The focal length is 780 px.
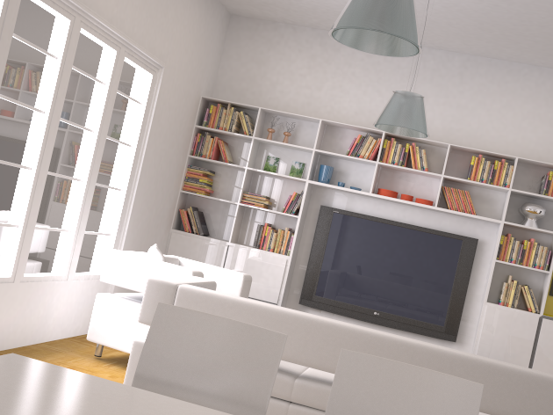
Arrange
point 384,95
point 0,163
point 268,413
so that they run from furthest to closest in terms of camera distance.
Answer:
point 384,95 → point 0,163 → point 268,413

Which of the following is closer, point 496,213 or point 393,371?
point 393,371

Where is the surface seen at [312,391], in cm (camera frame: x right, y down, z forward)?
(19, 97, 409)

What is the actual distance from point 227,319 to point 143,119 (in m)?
4.62

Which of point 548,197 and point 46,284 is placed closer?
point 46,284

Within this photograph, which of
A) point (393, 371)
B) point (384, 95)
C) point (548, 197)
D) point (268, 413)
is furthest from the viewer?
point (384, 95)

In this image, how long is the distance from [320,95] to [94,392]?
21.9 ft

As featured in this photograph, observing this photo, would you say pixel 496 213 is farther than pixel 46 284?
Yes

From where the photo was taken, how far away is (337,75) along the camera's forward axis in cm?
847

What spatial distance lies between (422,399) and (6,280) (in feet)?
12.2

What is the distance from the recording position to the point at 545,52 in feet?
24.6

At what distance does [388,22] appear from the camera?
358 centimetres

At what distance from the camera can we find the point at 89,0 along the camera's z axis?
18.6ft

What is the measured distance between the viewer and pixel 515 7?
6476 millimetres

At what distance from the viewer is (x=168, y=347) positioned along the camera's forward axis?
2.68 metres

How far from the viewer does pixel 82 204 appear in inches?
246

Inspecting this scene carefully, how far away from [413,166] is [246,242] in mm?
1976

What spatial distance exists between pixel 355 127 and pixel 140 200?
2337 mm

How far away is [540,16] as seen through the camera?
21.5ft

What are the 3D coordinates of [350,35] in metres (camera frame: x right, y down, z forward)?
(0.38, -0.87, 3.95)

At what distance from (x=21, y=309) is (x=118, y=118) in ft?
6.12

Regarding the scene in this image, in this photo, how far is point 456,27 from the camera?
24.2 feet

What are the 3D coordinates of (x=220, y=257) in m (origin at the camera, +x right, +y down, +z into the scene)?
(-0.59, 0.52, 8.20)
